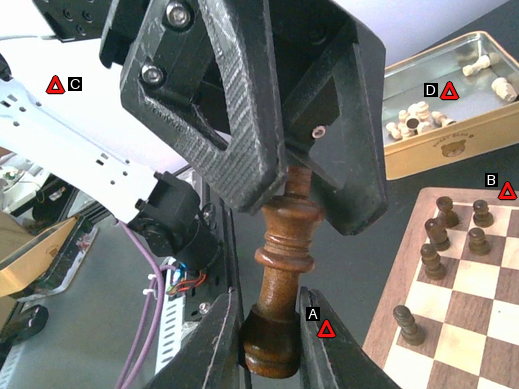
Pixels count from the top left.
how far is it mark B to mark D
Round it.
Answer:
Around 9 inches
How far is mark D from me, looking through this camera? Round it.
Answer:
Around 19 inches
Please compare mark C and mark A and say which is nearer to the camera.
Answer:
Mark A
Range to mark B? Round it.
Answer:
Around 12 inches
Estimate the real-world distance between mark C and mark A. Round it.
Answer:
Around 29 inches
